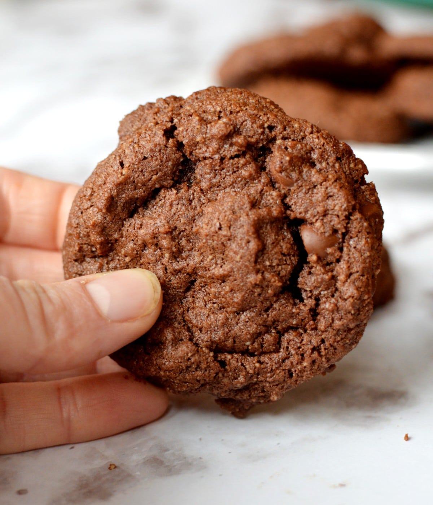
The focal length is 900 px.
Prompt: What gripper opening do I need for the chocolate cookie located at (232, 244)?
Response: Close to 3 inches.

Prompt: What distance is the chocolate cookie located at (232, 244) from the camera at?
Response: The chocolate cookie located at (232, 244) sits about 8 inches away.

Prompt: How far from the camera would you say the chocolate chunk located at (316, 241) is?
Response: It's about 8 inches away.

